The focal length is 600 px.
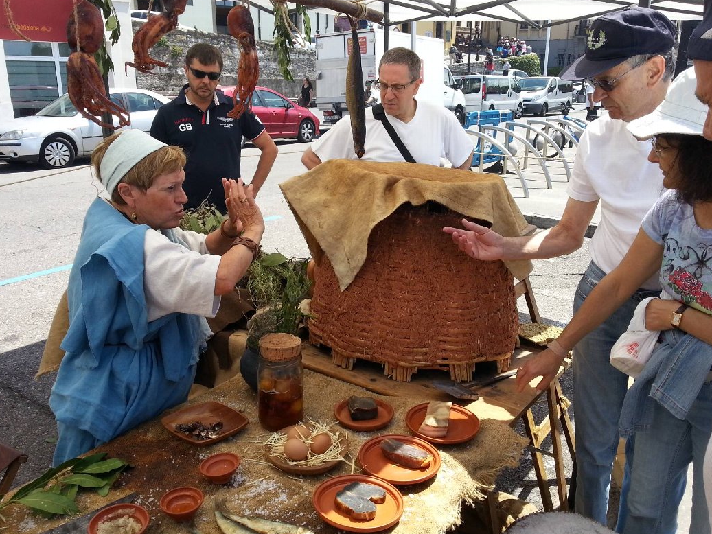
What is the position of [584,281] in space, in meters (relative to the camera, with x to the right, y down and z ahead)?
(0.89, 0.05, 2.32)

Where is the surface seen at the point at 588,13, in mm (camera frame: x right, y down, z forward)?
(3386, -3701, 8716)

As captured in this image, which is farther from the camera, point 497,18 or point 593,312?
point 497,18

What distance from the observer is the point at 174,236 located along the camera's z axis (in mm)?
2150

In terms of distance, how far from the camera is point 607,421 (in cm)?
227

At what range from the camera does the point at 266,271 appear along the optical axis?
9.20 feet

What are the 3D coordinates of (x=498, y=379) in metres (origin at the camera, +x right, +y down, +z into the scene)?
(0.53, 0.42, 2.23)

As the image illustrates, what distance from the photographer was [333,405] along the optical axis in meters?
2.02

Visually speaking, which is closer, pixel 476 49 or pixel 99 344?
pixel 99 344

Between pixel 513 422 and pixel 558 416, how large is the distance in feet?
2.53

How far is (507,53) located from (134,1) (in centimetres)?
2407

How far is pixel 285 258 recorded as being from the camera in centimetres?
288

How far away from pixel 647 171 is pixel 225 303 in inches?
70.6

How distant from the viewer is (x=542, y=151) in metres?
13.0

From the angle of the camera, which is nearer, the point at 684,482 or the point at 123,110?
the point at 123,110

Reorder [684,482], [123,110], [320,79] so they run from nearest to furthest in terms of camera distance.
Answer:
[123,110], [684,482], [320,79]

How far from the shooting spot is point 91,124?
8261 millimetres

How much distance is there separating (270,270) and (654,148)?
172 centimetres

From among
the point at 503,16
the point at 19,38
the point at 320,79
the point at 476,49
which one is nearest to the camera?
the point at 19,38

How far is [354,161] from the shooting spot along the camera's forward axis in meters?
2.31

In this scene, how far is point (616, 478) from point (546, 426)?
0.39 metres

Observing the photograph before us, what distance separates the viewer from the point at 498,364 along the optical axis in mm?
2259

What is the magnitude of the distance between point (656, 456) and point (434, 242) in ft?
3.17
